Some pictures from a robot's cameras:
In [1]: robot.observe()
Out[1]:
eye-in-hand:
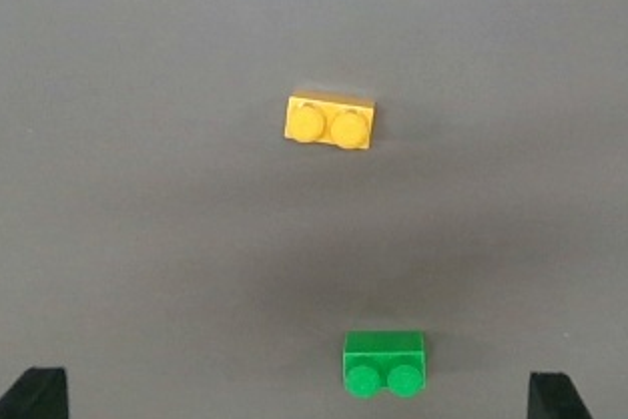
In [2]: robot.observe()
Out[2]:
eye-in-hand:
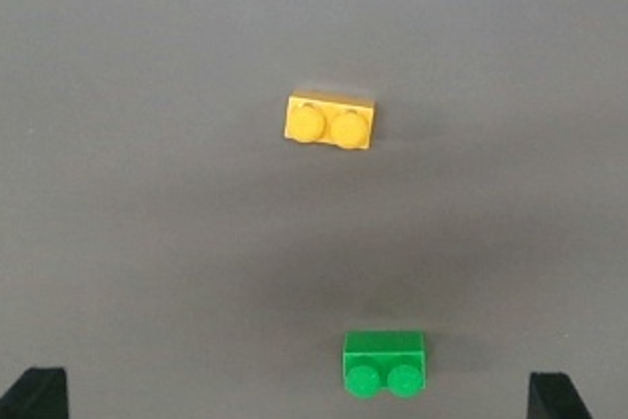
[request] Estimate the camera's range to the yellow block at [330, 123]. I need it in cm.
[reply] 56.3 centimeters
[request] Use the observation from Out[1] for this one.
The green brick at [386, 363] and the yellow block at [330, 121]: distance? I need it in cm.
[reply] 19.5 centimeters
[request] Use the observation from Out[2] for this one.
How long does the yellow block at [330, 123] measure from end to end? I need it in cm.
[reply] 6.5 centimeters
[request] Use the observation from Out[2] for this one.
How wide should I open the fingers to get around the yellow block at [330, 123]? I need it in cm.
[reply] 3.7 centimeters
